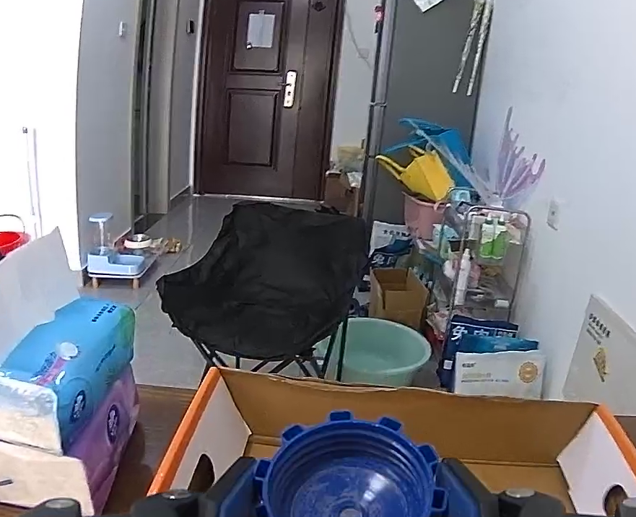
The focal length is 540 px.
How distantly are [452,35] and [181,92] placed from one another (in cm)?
231.4

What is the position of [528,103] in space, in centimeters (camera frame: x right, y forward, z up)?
(83.4, 201.2, 65.0)

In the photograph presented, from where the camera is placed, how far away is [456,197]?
2.18 metres

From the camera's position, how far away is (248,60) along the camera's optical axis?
14.254 feet

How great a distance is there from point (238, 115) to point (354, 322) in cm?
297.1

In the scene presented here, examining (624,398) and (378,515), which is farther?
(624,398)

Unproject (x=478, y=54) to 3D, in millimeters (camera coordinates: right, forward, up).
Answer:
(829, 2663, 1115)

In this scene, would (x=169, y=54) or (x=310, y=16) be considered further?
(x=310, y=16)

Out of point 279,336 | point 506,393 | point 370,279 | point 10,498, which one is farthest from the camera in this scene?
point 370,279

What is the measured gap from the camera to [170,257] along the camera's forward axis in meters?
3.02

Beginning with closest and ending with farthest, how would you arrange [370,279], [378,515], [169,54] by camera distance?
1. [378,515]
2. [370,279]
3. [169,54]

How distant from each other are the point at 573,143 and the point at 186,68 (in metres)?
3.38

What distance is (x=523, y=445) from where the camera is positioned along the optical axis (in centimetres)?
41.4

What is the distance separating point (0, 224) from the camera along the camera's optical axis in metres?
2.48

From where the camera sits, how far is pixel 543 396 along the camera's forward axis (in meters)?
1.57

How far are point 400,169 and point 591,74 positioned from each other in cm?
124.5

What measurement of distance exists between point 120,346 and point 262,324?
108.8 cm

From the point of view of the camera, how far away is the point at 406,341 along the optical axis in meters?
1.93

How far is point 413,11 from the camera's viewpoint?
2615mm

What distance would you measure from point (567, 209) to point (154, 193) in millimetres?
2953

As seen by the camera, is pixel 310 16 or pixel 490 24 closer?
pixel 490 24

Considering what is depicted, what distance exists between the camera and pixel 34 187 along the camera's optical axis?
240.9 cm

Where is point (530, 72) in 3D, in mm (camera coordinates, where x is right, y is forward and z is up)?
(844, 2001, 785)
